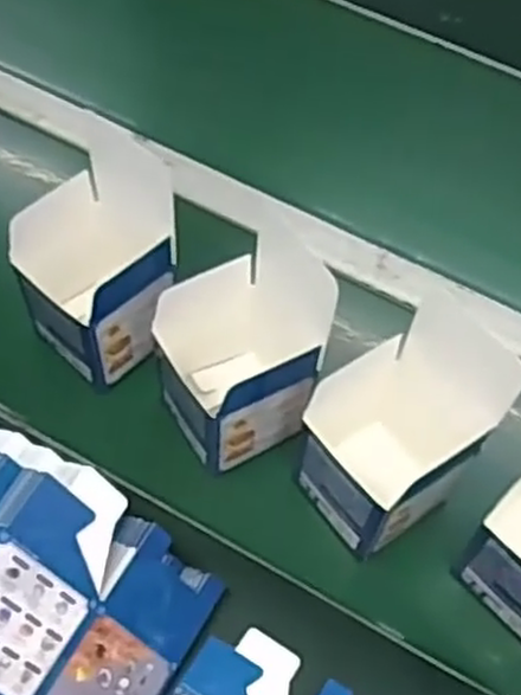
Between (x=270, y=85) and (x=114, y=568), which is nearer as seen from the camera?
(x=114, y=568)

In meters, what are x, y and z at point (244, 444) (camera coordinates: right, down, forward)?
(-0.011, 0.068, 0.598)

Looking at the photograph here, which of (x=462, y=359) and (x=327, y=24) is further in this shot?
(x=327, y=24)

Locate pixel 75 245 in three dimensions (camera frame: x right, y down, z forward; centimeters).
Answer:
(-13.7, -7.5, 63.8)

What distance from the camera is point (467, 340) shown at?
0.503 meters

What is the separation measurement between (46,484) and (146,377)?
0.624ft

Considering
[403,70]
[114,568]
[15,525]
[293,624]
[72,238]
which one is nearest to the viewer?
[15,525]

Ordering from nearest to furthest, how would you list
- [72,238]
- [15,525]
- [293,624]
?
[15,525] < [293,624] < [72,238]

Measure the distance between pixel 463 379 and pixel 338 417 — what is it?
0.141 meters

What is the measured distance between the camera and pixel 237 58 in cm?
85.8

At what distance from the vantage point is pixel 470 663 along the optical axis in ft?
1.938

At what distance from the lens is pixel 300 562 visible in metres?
0.624

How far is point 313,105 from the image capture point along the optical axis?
839mm

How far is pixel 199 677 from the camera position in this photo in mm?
544

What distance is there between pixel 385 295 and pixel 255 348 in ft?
0.389

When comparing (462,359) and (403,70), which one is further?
(403,70)

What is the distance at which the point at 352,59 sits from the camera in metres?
0.847

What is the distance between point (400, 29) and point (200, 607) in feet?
1.946

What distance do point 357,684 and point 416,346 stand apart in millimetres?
224

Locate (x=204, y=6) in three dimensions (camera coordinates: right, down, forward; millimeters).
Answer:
(-56, -339, 873)

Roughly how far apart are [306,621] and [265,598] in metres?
0.030

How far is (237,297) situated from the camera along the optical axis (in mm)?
604

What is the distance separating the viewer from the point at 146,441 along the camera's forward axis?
0.659m
